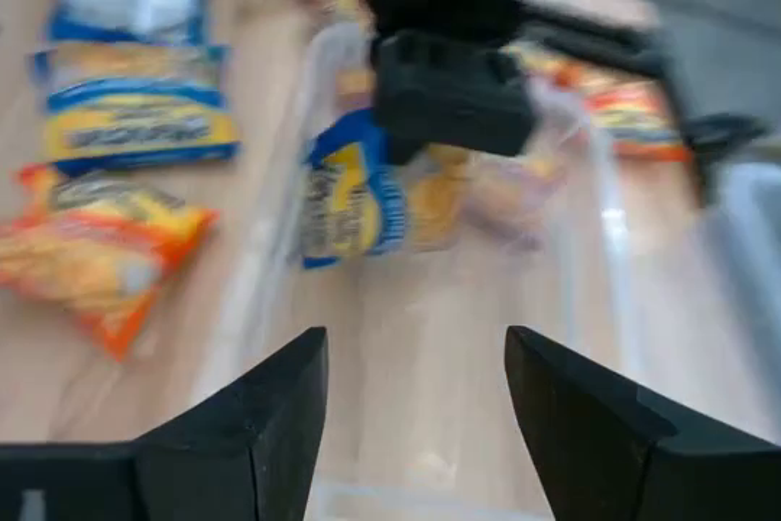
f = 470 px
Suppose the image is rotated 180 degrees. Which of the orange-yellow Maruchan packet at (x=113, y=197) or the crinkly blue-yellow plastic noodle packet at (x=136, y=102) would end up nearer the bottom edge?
the crinkly blue-yellow plastic noodle packet
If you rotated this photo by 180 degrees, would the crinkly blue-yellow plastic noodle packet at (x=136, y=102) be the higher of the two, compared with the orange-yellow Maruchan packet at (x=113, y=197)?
no
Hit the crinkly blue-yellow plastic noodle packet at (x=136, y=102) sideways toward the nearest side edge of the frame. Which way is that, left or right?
left
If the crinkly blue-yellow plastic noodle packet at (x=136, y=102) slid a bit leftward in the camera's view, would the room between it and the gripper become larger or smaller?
larger
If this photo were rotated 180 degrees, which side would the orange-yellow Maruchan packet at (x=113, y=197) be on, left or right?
right
